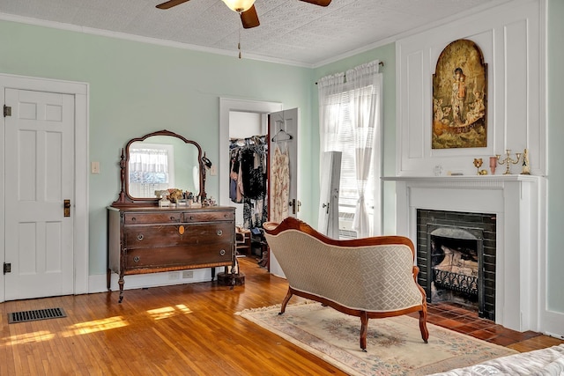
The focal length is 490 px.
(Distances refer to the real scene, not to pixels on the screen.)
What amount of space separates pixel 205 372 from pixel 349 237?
3.24m

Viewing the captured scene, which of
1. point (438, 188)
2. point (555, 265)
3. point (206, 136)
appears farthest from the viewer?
point (206, 136)

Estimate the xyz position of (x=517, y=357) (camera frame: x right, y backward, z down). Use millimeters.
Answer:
(744, -1547, 534)

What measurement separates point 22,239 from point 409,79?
4.22 m

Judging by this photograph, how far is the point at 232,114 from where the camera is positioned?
8.02 meters

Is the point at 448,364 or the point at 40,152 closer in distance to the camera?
the point at 448,364

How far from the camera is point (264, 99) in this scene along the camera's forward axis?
6.26 m

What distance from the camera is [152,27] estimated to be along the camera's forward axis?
5043 millimetres

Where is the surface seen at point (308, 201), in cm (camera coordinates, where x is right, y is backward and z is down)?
(36, -657, 18)

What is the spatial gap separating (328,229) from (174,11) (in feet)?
9.37

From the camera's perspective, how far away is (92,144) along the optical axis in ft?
16.9

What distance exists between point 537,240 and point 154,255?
348 centimetres

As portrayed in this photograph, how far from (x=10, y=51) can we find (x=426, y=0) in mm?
3903

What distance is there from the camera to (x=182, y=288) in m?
5.43

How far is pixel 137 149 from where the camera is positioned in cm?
539

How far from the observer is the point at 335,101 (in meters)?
6.10

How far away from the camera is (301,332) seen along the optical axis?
378 centimetres

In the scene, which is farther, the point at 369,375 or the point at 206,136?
the point at 206,136

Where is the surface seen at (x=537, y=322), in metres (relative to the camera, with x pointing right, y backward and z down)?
(2.05, -3.93, 1.08)

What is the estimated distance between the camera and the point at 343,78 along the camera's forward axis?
5.99 meters

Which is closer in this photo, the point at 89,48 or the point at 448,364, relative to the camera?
the point at 448,364

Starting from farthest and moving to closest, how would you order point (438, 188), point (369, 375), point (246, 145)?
point (246, 145) > point (438, 188) > point (369, 375)

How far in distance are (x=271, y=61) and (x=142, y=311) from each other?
11.5 ft
